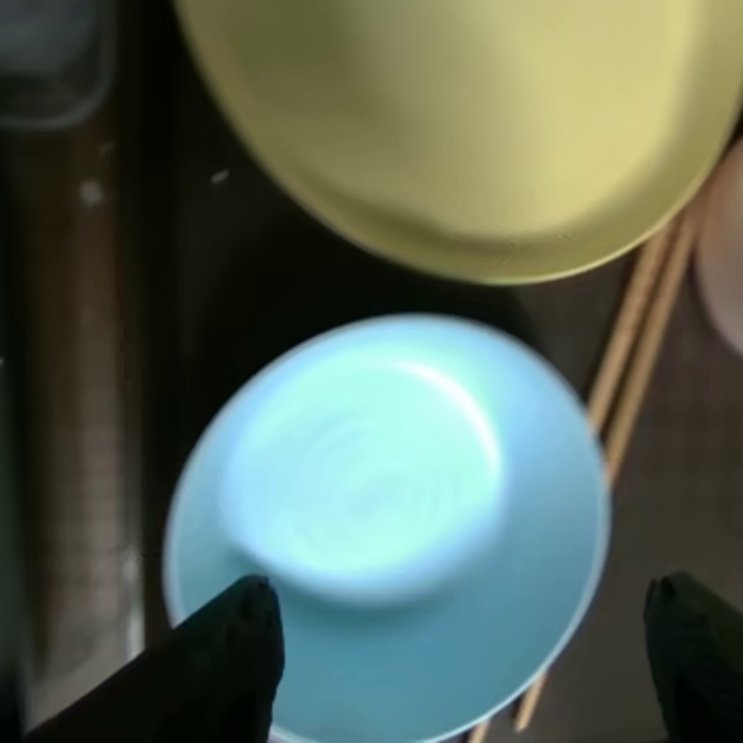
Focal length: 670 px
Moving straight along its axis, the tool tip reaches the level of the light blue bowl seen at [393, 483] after 4.5 in.
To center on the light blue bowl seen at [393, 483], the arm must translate left.
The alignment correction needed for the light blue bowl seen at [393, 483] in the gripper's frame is 0.8 in to the left and 2.3 in down.
